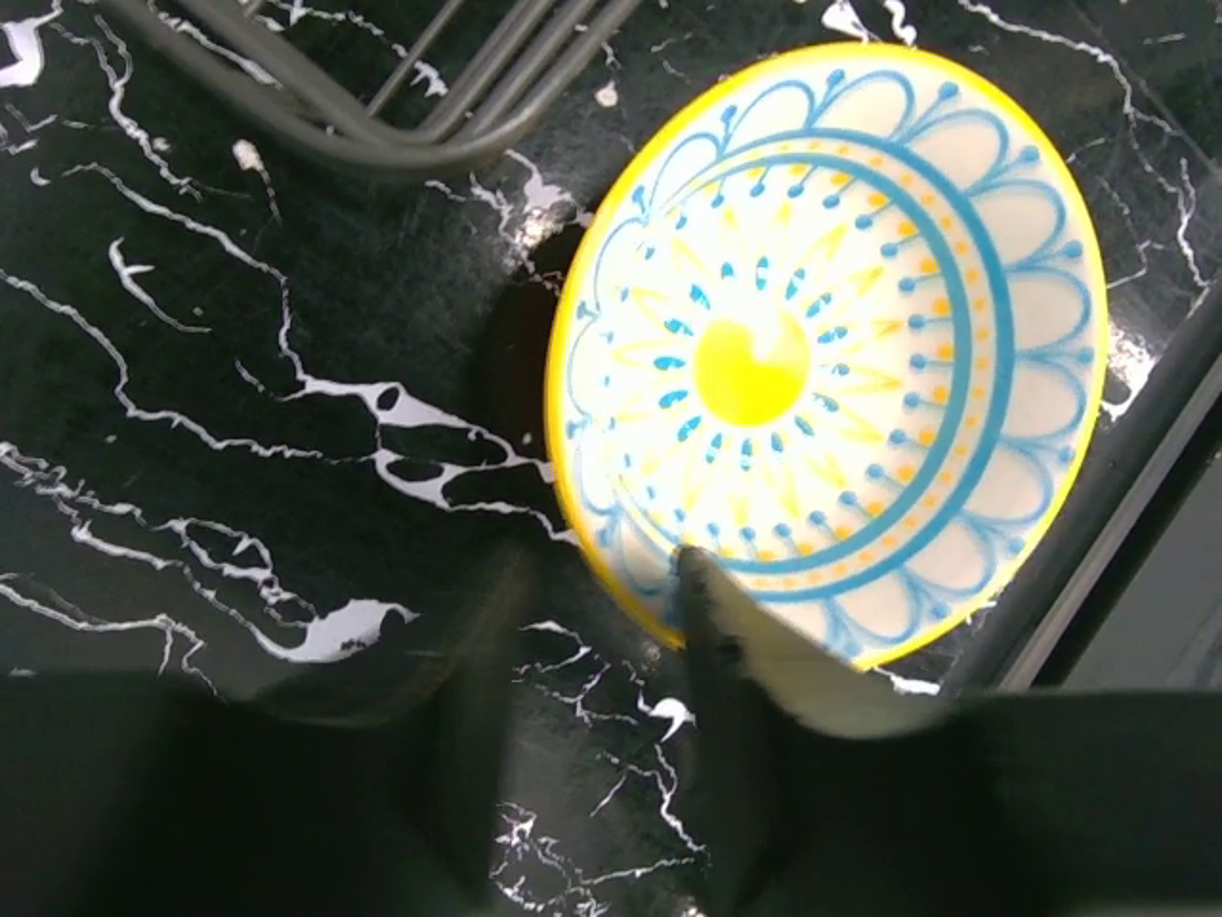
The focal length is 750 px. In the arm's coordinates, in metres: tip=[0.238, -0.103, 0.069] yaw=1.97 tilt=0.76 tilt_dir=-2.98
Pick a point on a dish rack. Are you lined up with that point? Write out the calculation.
Dish rack: at (440, 117)
Where the gripper would land if it went straight down: (558, 506)
Error right in the picture ≈ -0.031 m
Error up in the picture ≈ 0.099 m
Picture right, in the arm's axes = (cos(yaw), sin(yaw)) = (cos(1.97), sin(1.97)) = (-0.389, 0.921)
Picture up, in the arm's axes = (-sin(yaw), cos(yaw)) = (-0.921, -0.389)
Move = error right × picture right + error up × picture up = -0.031 × (-0.389, 0.921) + 0.099 × (-0.921, -0.389) = (-0.079, -0.067) m
New position = tip + move = (0.238, -0.103) + (-0.079, -0.067) = (0.159, -0.170) m
Length of the move = √((-0.079)² + (-0.067)²) = 0.104 m
Lined up (within 0.02 m)? 0.104 ≥ 0.02, so no
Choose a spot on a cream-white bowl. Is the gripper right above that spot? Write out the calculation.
Cream-white bowl: at (820, 365)
Where the gripper would land if it went straight down: (558, 506)
Error right in the picture ≈ 0.061 m
Error up in the picture ≈ 0.039 m
Picture right, in the arm's axes = (cos(yaw), sin(yaw)) = (cos(1.97), sin(1.97)) = (-0.389, 0.921)
Picture up, in the arm's axes = (-sin(yaw), cos(yaw)) = (-0.921, -0.389)
Move = error right × picture right + error up × picture up = 0.061 × (-0.389, 0.921) + 0.039 × (-0.921, -0.389) = (-0.060, 0.041) m
New position = tip + move = (0.238, -0.103) + (-0.060, 0.041) = (0.178, -0.062) m
Length of the move = √((-0.060)² + 0.041²) = 0.073 m
Lined up (within 0.02 m)? 0.073 ≥ 0.02, so no
